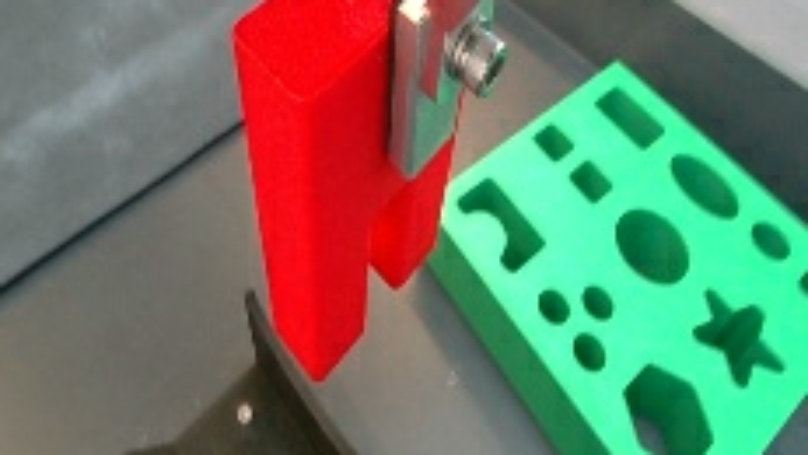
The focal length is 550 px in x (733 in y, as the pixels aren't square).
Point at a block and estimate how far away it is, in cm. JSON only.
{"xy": [638, 292], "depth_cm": 38.0}
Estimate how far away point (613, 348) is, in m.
0.36
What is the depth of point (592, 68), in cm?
56.8
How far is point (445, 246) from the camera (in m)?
0.41
